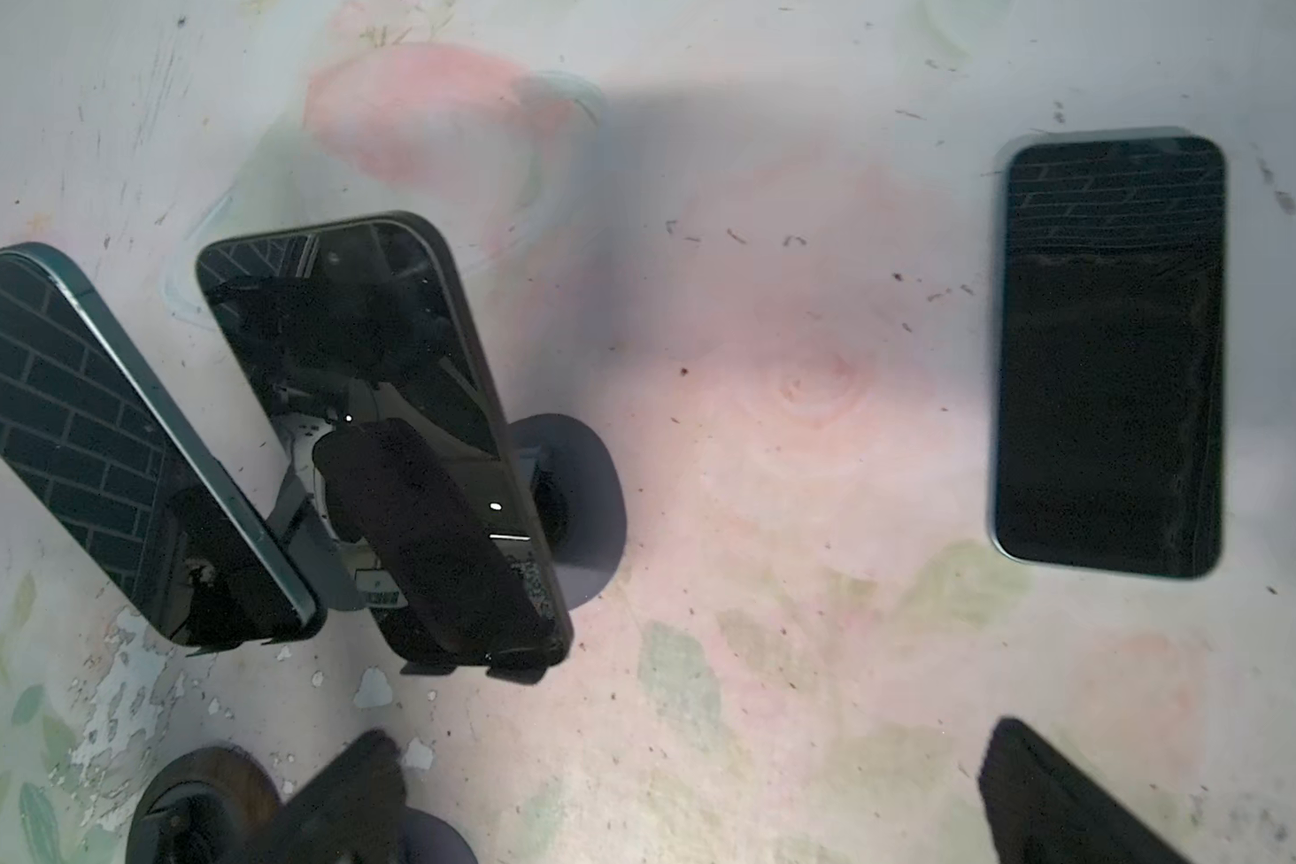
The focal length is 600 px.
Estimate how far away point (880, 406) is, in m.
0.239
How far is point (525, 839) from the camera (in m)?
0.253
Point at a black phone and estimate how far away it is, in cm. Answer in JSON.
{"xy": [341, 306], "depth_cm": 15.5}
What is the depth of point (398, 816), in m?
0.096
